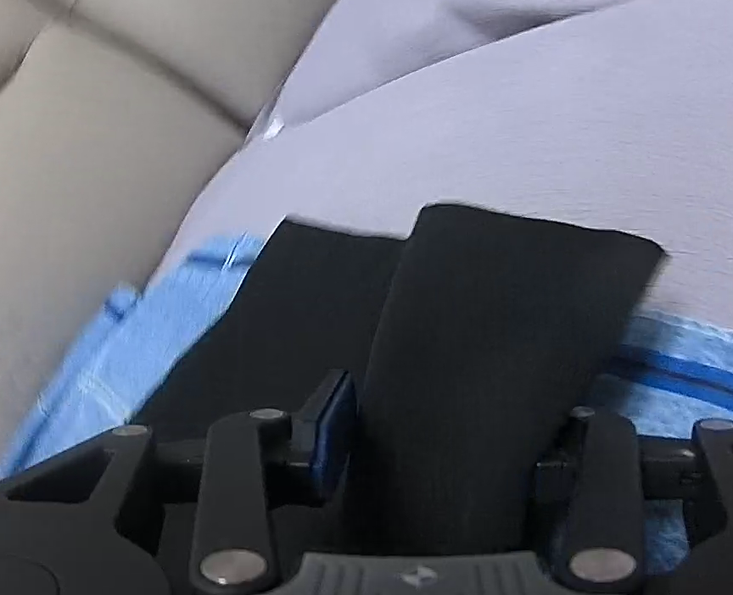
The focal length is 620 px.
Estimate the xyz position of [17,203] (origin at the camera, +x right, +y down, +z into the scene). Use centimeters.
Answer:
(-32.6, -7.9, 52.4)

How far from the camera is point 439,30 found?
1.211 ft

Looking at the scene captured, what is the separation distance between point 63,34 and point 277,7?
0.780 feet

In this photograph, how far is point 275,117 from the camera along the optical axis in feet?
1.982

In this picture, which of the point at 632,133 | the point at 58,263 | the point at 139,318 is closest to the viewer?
the point at 632,133

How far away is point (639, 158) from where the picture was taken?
183 millimetres

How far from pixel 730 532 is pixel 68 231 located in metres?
0.577

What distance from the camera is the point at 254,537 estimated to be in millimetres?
67

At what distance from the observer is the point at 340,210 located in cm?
31.3

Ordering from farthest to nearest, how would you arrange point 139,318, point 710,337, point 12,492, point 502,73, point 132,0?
point 132,0 > point 139,318 > point 502,73 > point 710,337 > point 12,492

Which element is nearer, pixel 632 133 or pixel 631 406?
pixel 631 406

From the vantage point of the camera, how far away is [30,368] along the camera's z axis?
51.0 centimetres

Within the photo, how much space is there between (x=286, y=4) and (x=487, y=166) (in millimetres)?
497

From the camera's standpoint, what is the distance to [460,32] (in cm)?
35.3

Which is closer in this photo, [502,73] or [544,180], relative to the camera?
[544,180]

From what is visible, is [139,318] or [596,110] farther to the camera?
[139,318]

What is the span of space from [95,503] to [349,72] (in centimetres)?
45.9

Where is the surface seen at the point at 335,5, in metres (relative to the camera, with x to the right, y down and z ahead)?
(-0.037, -0.307, 0.623)

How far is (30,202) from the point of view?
52.8cm

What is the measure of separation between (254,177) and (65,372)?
23.5cm

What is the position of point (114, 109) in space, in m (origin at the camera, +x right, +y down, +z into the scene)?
(-0.250, -0.178, 0.571)

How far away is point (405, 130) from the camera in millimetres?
315

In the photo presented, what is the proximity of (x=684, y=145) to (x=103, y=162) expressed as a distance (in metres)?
0.525
